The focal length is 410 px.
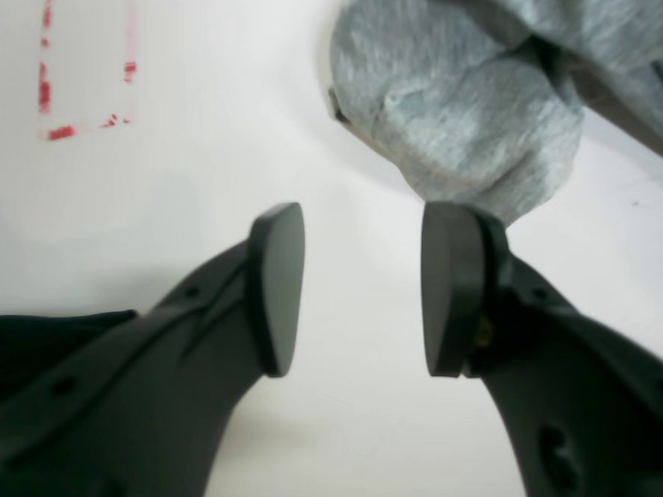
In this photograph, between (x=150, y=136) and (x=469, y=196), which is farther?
(x=150, y=136)

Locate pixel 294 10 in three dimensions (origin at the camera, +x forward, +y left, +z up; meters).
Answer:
(0.248, 0.021, 0.143)

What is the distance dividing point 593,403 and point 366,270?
0.492ft

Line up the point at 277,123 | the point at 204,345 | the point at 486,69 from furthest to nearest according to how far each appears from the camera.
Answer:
the point at 277,123 > the point at 486,69 > the point at 204,345

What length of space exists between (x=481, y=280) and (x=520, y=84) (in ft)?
0.41

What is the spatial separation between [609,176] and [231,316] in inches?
7.10

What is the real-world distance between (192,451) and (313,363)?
0.13 metres

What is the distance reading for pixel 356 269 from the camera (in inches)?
8.23

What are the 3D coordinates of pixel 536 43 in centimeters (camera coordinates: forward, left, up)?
(16.5, -8.7, 8.7)

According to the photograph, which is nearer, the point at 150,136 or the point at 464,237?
the point at 464,237

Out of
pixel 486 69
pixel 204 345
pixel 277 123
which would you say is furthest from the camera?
pixel 277 123

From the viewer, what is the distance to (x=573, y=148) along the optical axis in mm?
160

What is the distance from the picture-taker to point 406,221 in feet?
0.67

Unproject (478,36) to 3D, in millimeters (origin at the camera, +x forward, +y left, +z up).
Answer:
(166, -62, 90)

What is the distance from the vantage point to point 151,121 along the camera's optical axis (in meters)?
0.28

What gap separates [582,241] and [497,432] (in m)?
0.10

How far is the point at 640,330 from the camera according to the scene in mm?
163

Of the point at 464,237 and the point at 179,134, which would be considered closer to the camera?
the point at 464,237

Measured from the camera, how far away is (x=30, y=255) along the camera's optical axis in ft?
0.98

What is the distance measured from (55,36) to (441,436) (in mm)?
386

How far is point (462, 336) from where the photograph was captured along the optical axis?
3.40 inches

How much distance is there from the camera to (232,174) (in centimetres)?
24.6

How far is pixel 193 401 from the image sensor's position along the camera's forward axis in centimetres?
7.8
